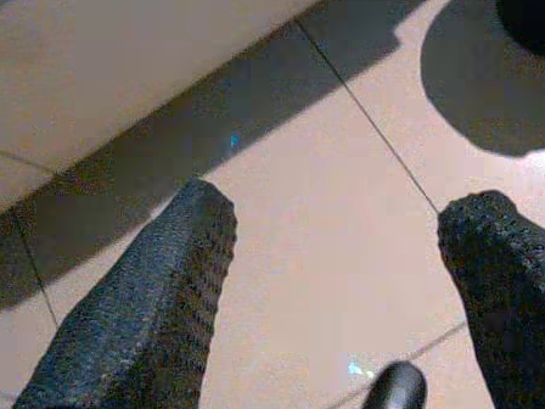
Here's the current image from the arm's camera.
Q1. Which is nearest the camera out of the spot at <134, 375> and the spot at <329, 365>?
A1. spot at <134, 375>

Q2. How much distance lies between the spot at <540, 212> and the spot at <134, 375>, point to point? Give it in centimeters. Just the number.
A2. 67.1

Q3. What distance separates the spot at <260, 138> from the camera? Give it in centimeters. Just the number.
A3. 75.1

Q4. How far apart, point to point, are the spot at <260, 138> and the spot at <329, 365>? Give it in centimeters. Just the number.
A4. 34.1

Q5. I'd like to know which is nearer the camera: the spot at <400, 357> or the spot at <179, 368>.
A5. spot at <179, 368>

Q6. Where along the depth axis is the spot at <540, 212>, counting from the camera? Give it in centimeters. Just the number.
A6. 62.2

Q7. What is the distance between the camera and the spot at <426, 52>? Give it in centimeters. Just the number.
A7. 70.0

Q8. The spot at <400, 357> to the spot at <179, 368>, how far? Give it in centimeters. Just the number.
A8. 60.9

